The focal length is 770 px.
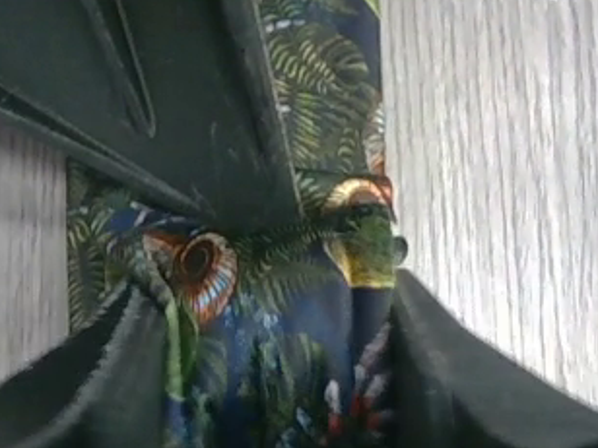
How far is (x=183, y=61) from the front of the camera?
0.414 ft

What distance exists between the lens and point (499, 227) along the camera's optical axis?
6.92 inches

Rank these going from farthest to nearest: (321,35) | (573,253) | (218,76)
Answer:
(573,253), (321,35), (218,76)

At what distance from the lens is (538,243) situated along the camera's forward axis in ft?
0.58

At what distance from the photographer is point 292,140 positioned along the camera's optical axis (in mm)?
143

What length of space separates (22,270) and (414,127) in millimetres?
93

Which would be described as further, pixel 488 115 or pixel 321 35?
pixel 488 115

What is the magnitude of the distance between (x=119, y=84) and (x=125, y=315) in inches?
1.53

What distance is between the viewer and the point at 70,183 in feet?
0.53

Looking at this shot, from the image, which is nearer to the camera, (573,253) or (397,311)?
(397,311)

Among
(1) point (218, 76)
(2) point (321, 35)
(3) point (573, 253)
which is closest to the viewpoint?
(1) point (218, 76)

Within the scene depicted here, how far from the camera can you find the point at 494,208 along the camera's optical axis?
17.6 centimetres

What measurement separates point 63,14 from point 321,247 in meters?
0.06

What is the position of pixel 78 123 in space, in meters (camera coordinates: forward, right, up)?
(0.133, -0.039, 0.018)

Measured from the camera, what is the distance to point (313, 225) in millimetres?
140

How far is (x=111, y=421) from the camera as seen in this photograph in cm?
7.5

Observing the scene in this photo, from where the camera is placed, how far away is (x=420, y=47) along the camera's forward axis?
180mm

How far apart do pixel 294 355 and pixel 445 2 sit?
99 millimetres

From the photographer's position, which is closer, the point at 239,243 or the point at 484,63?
the point at 239,243

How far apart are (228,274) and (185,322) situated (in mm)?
13

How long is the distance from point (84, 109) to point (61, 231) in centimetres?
4.1

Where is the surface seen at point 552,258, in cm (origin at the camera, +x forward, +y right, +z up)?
(17.6, 5.8, -0.8)

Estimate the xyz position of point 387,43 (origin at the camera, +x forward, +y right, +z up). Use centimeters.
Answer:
(17.9, 2.1, 4.3)
